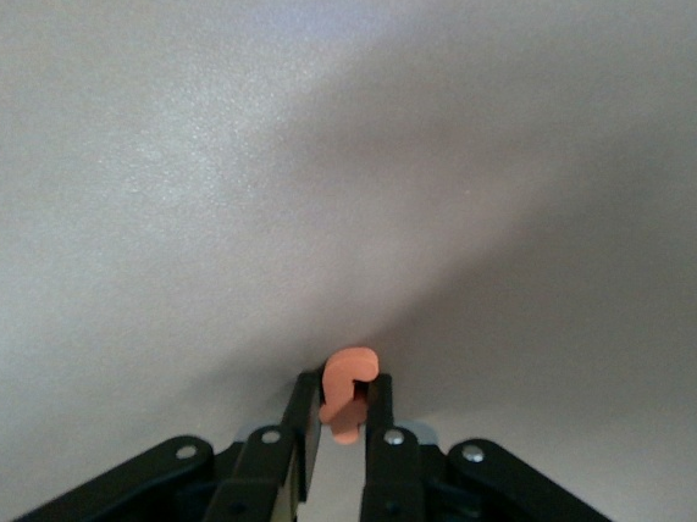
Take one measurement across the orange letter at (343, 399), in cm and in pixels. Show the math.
True size ~ 3.2 cm
Edge pixels: (333, 435), (358, 347)
Size in pixels = sqrt((358 - 333)**2 + (435 - 347)**2) = 91 px
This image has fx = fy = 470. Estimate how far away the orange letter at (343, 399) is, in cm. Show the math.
Depth = focal length * true size / size in pixels = 470 * 3.2 / 91 = 16.5 cm
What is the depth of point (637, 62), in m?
0.14
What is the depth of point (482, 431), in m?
0.16
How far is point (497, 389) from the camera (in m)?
0.16
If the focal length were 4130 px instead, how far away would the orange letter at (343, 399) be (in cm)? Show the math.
Depth = focal length * true size / size in pixels = 4130 * 3.2 / 91 = 145.2 cm
